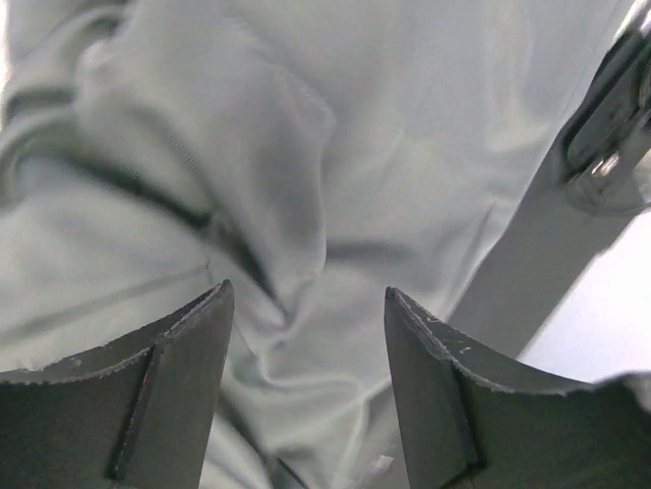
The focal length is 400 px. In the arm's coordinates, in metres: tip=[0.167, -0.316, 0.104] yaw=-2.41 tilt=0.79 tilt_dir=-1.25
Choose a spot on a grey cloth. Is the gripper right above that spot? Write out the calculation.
Grey cloth: at (317, 155)
Going straight down, the gripper lands at: (258, 253)
Gap right in the picture ≈ 0.035 m
Gap up in the picture ≈ 0.055 m
Picture right, in the arm's axes = (cos(yaw), sin(yaw)) = (cos(-2.41), sin(-2.41)) = (-0.744, -0.668)
Picture up, in the arm's axes = (-sin(yaw), cos(yaw)) = (0.668, -0.744)
Move = gap right · picture right + gap up · picture up = 0.035 · (-0.744, -0.668) + 0.055 · (0.668, -0.744) = (0.011, -0.064) m
Goal = tip + move = (0.167, -0.316) + (0.011, -0.064) = (0.178, -0.380) m
Length of the move = √(0.011² + (-0.064)²) = 0.065 m
Lined up (within 0.02 m)? 0.065 ≥ 0.02, so no
